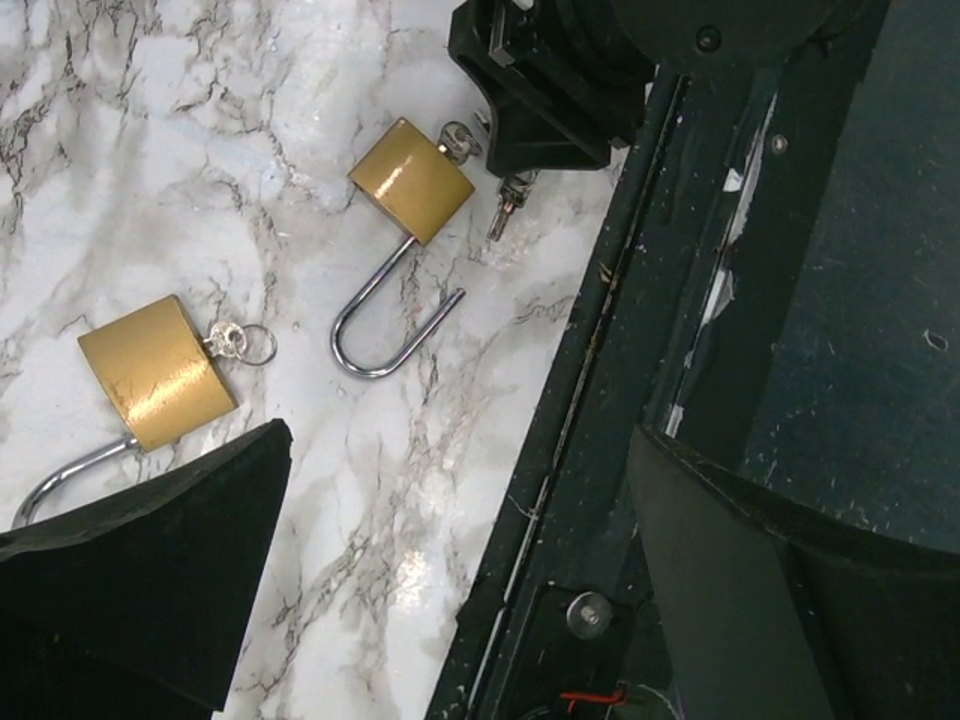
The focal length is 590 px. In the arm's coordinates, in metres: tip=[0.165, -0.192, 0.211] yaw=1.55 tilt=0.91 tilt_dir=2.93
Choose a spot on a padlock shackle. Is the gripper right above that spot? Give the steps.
Padlock shackle: at (128, 443)
Spot straight below the gripper: (392, 404)
Gap right in the picture ~ -0.138 m
Gap up in the picture ~ -0.019 m
Picture right, in the arm's axes = (cos(yaw), sin(yaw)) = (cos(1.55), sin(1.55)) = (0.021, 1.000)
Picture up, in the arm's axes = (-sin(yaw), cos(yaw)) = (-1.000, 0.021)
Move = gap right * picture right + gap up * picture up = -0.138 * (0.021, 1.000) + (-0.019) * (-1.000, 0.021) = (0.016, -0.138) m
New position = tip + move = (0.165, -0.192) + (0.016, -0.138) = (0.181, -0.330) m
Length of the move = sqrt(0.016**2 + (-0.138)**2) = 0.139 m
Lined up (within 0.02 m)? 0.139 >= 0.02, so no
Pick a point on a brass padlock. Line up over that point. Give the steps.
Brass padlock: at (152, 360)
Spot straight below the gripper: (392, 404)
Gap right in the picture ~ -0.122 m
Gap up in the picture ~ 0.023 m
Picture right, in the arm's axes = (cos(yaw), sin(yaw)) = (cos(1.55), sin(1.55)) = (0.021, 1.000)
Picture up, in the arm's axes = (-sin(yaw), cos(yaw)) = (-1.000, 0.021)
Move = gap right * picture right + gap up * picture up = -0.122 * (0.021, 1.000) + 0.023 * (-1.000, 0.021) = (-0.026, -0.122) m
New position = tip + move = (0.165, -0.192) + (-0.026, -0.122) = (0.139, -0.314) m
Length of the move = sqrt((-0.026)**2 + (-0.122)**2) = 0.125 m
Lined up already (within 0.02 m)? 0.125 >= 0.02, so no
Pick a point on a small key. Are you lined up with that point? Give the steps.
Small key: at (515, 191)
Spot straight below the gripper: (392, 404)
Gap right in the picture ~ 0.072 m
Gap up in the picture ~ 0.127 m
Picture right, in the arm's axes = (cos(yaw), sin(yaw)) = (cos(1.55), sin(1.55)) = (0.021, 1.000)
Picture up, in the arm's axes = (-sin(yaw), cos(yaw)) = (-1.000, 0.021)
Move = gap right * picture right + gap up * picture up = 0.072 * (0.021, 1.000) + 0.127 * (-1.000, 0.021) = (-0.125, 0.075) m
New position = tip + move = (0.165, -0.192) + (-0.125, 0.075) = (0.040, -0.117) m
Length of the move = sqrt((-0.125)**2 + 0.075**2) = 0.146 m
Lined up (within 0.02 m)? 0.146 >= 0.02, so no
